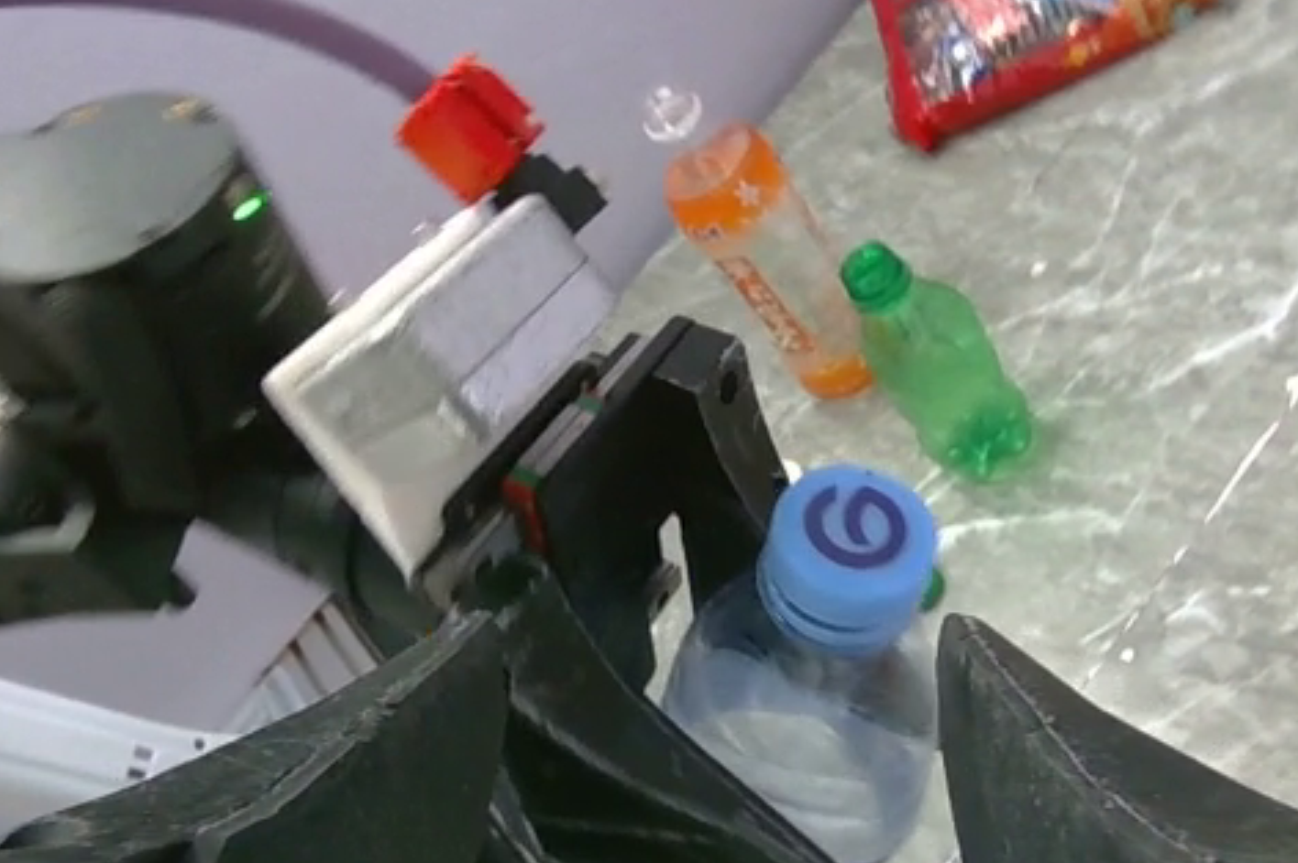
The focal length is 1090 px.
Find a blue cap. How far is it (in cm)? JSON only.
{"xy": [848, 562], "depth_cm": 19.6}
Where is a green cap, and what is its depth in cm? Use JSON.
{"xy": [878, 278], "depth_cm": 49.3}
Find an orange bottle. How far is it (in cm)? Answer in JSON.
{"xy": [738, 204], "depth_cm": 55.2}
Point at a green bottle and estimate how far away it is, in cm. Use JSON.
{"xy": [928, 347], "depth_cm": 51.1}
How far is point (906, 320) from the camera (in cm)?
50.3
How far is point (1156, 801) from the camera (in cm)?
8.2
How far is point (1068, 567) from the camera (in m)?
0.543
